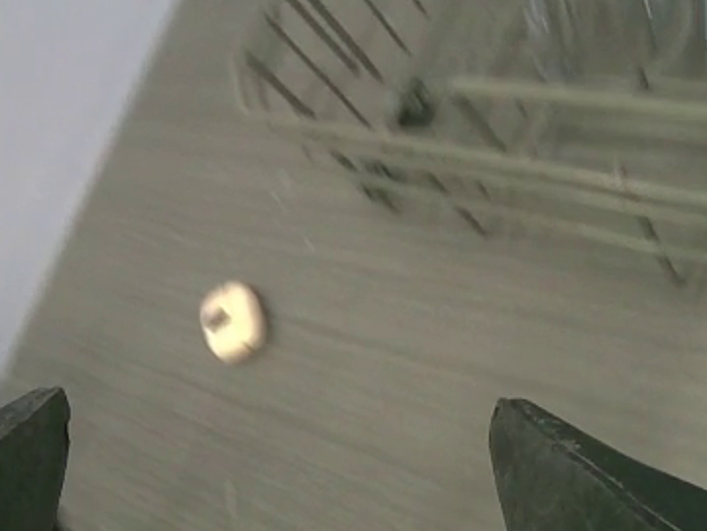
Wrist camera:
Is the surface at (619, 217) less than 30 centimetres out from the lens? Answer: No
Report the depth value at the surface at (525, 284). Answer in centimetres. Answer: 46.2 centimetres from the camera.
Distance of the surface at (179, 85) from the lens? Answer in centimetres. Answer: The camera is 72.1 centimetres from the surface at (179, 85).
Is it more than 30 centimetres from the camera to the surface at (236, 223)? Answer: Yes
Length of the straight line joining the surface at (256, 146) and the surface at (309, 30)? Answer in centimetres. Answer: About 10.9 centimetres.
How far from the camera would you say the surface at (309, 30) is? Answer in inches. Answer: 25.8 inches.
